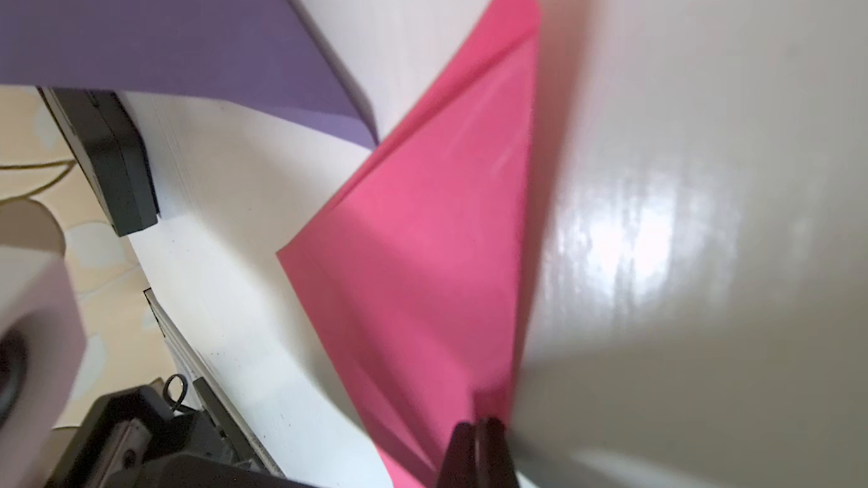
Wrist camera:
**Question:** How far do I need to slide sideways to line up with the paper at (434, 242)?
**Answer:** left 0.8 centimetres

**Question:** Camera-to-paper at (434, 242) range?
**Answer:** approximately 8.2 centimetres

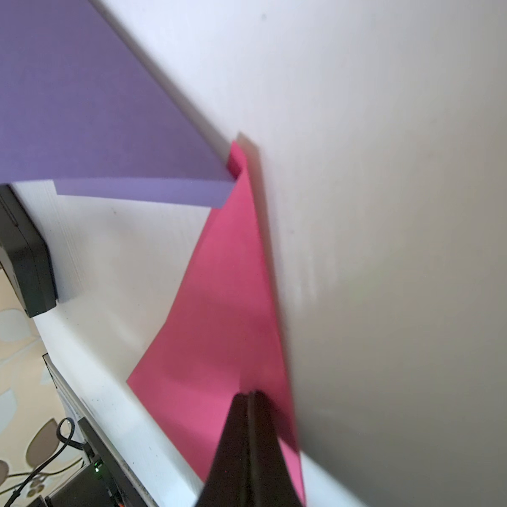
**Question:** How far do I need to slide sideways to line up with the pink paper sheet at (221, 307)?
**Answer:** left 0.8 centimetres

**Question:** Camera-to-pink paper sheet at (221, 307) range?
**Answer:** approximately 8.6 centimetres

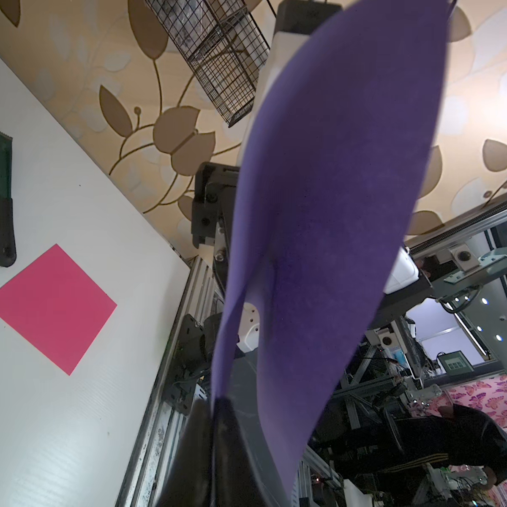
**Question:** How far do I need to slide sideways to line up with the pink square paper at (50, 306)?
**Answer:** left 24.6 centimetres

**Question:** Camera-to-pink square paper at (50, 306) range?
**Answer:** approximately 42.5 centimetres

